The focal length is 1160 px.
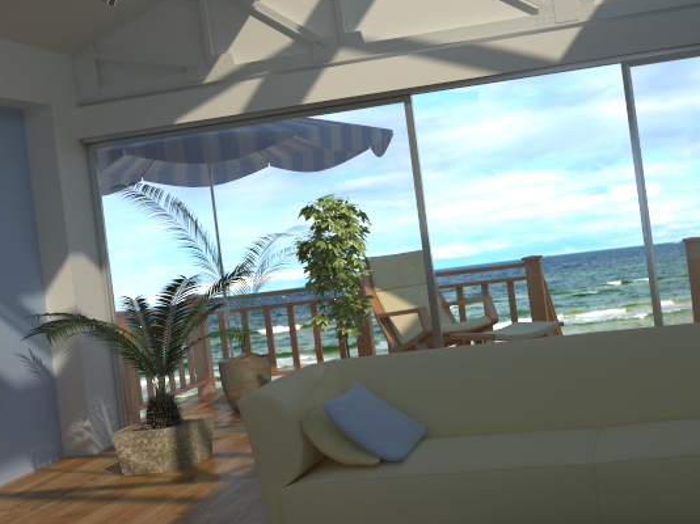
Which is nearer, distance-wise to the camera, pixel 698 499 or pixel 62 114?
pixel 698 499

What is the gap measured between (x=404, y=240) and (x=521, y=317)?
6556mm

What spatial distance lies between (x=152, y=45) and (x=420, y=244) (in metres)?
2.18

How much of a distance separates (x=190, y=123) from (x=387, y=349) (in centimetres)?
190

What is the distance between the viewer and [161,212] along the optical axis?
7571 millimetres

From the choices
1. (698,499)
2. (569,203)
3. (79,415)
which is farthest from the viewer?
(569,203)

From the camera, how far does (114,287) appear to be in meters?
7.68

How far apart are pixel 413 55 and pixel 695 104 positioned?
1.68 metres

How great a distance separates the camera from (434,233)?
531 inches

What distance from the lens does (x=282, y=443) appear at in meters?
4.09

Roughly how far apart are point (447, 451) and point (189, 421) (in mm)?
2860

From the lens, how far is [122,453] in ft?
21.1

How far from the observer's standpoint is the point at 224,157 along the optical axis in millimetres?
7443

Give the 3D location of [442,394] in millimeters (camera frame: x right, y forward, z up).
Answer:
(363, 4577, -520)

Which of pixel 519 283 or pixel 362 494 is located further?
pixel 519 283

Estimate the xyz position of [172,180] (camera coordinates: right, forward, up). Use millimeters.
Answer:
(-1151, 7542, 533)

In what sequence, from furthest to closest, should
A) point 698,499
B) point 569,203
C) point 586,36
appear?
point 569,203
point 586,36
point 698,499

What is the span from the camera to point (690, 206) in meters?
6.69

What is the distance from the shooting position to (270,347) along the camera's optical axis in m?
7.43

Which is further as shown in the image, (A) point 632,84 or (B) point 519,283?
(B) point 519,283

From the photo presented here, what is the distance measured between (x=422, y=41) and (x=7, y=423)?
3326mm

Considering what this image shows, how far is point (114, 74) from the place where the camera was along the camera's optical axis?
758 centimetres

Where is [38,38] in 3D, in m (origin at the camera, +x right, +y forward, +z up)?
(-1.89, 7.04, 1.36)
